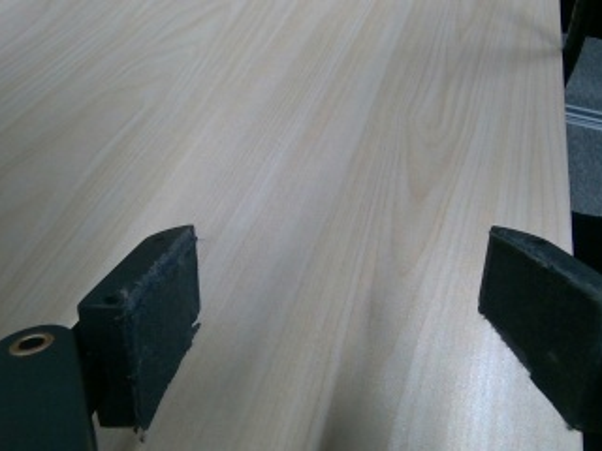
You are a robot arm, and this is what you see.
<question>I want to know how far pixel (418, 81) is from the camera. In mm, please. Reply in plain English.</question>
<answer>It's about 248 mm away.</answer>
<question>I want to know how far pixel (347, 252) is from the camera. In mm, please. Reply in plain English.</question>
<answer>It's about 176 mm away.</answer>
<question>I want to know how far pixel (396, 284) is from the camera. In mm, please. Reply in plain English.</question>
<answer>It's about 166 mm away.</answer>
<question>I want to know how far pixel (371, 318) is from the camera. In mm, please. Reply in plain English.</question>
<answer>It's about 158 mm away.</answer>
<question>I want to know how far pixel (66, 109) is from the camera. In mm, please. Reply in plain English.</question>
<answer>It's about 232 mm away.</answer>
